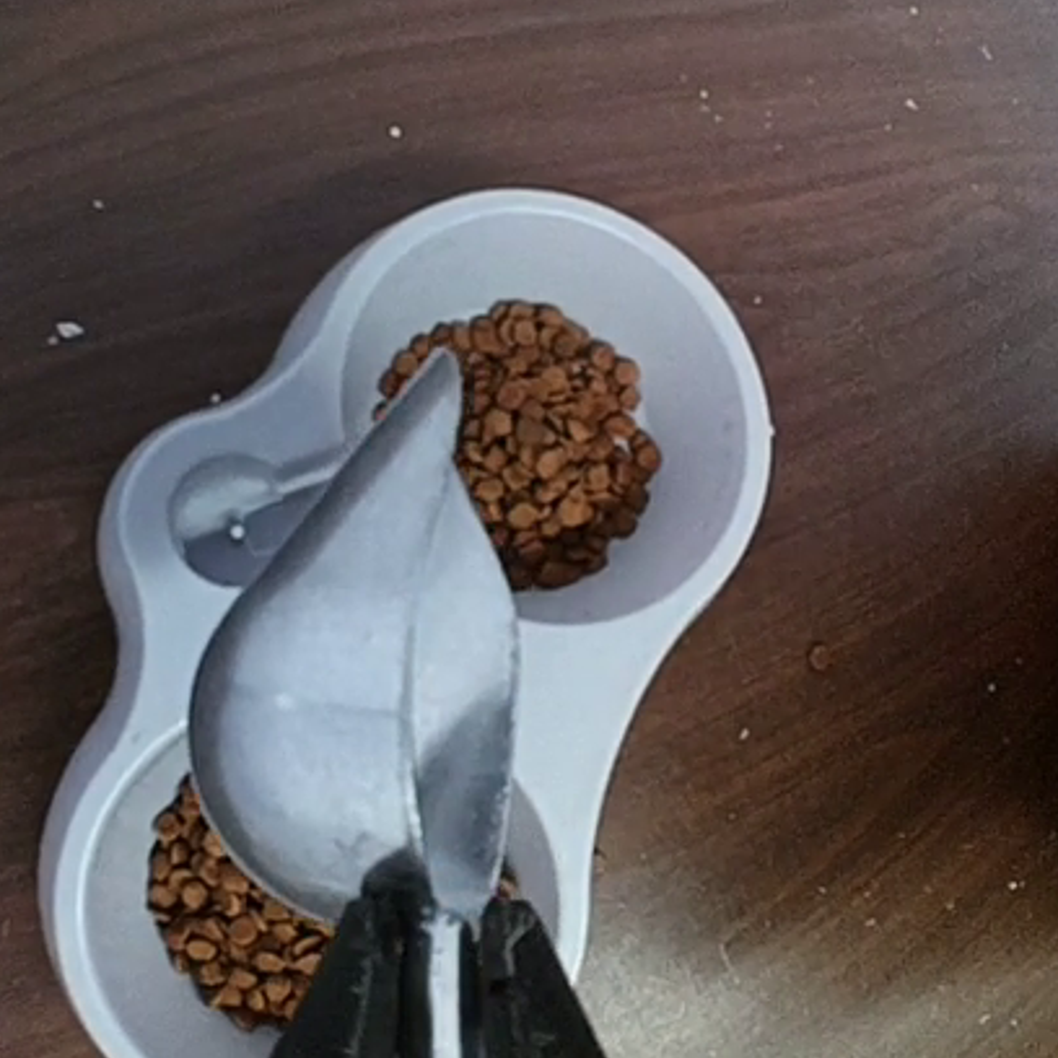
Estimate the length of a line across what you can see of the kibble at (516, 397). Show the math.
Real span ~ 8.6 cm
Edges: (459, 323), (621, 535)
Apparent span = sqrt((621 - 459)**2 + (535 - 323)**2) = 267 px
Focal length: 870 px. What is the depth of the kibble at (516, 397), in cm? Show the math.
Depth = focal length * real span / apparent span = 870 * 8.6 / 267 = 28.0 cm
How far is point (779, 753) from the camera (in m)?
0.28
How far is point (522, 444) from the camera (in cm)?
26.9
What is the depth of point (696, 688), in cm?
28.3
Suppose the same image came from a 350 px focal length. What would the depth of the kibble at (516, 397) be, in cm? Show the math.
Depth = focal length * real span / apparent span = 350 * 8.6 / 267 = 11.3 cm
